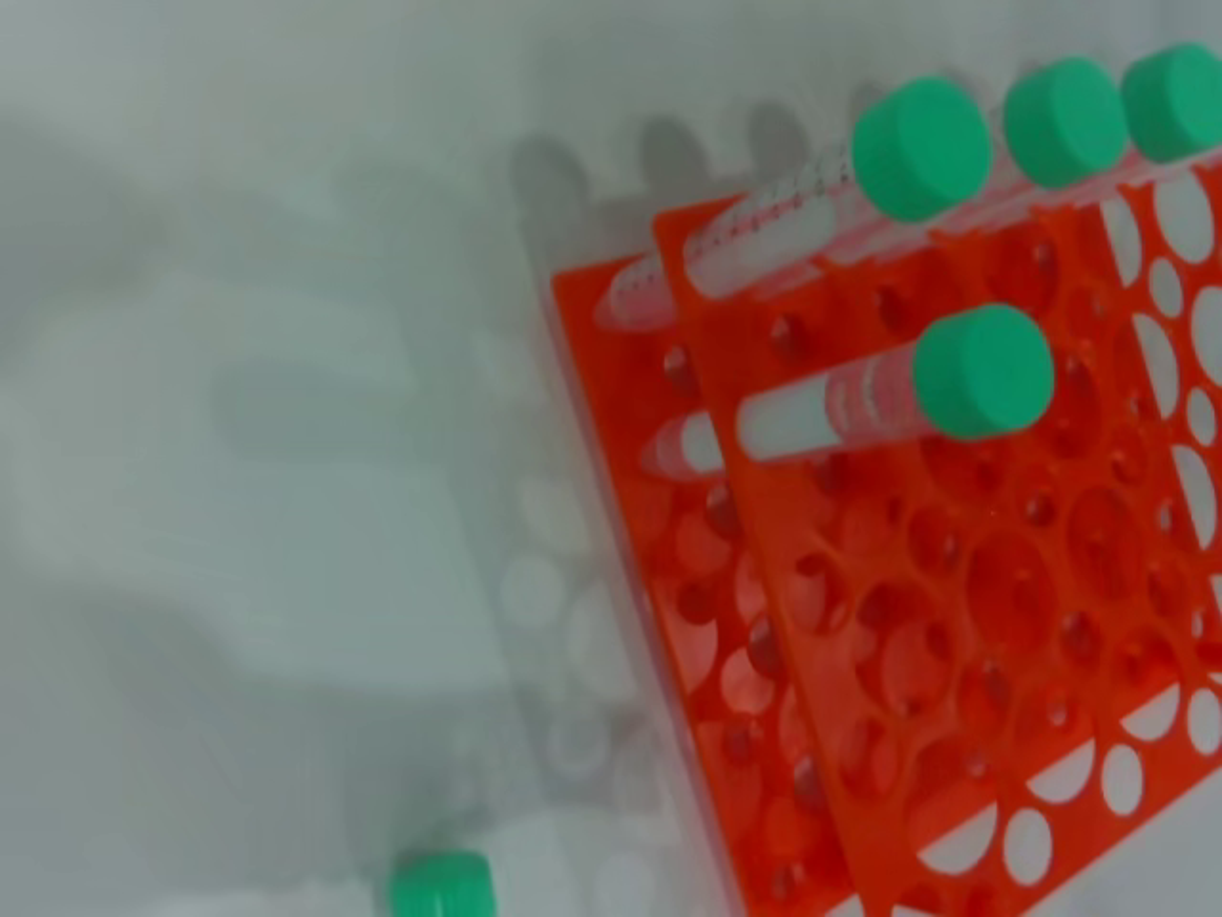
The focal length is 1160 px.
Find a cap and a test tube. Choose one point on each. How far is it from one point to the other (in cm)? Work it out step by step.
Cap: at (923, 151), depth ≈ 18.4 cm
Test tube: at (974, 381), depth ≈ 18.4 cm
Offset across the image ≈ 3.7 cm
Depth offset = 18.4 − 18.4 = 0.0 cm
Total distance = √(offset across the image² + depth offset²) = √(3.7² + 0.0²) = 3.7 cm
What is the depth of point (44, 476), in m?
0.226
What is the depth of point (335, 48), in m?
0.268
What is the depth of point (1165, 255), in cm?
31.3
